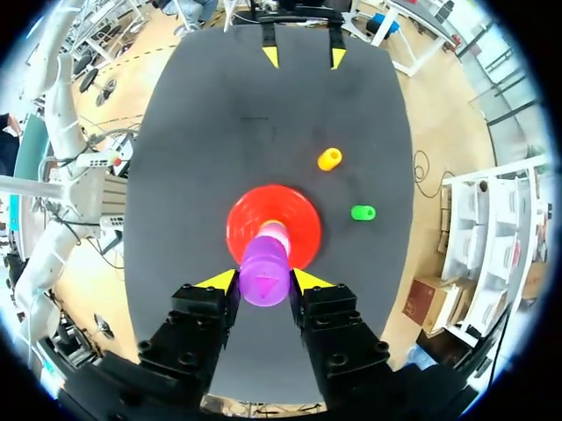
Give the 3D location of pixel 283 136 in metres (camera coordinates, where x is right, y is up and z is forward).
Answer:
(0.024, 0.134, 0.345)

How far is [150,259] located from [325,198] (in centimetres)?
40.8

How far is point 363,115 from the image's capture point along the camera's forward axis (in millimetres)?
338

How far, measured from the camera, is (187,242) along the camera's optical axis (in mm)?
350

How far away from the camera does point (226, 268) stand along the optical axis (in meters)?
0.34

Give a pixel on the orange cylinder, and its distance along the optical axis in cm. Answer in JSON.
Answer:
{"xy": [330, 159], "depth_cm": 29.2}

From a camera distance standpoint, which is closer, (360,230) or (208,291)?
(208,291)

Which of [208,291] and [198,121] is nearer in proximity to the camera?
[208,291]

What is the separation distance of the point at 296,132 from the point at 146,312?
58.2cm

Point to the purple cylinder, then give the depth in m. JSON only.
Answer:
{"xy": [264, 274], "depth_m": 0.101}

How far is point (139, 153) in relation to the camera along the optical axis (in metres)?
0.36

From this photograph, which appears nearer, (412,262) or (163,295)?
(163,295)

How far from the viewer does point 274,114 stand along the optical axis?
346mm

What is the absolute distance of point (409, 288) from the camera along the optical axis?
3.366 feet

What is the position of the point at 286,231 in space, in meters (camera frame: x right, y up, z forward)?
(0.026, -0.045, 0.303)

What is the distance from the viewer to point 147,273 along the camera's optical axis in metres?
0.36

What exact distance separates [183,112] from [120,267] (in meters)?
1.46

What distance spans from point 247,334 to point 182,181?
364 mm

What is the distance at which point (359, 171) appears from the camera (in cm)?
33.7
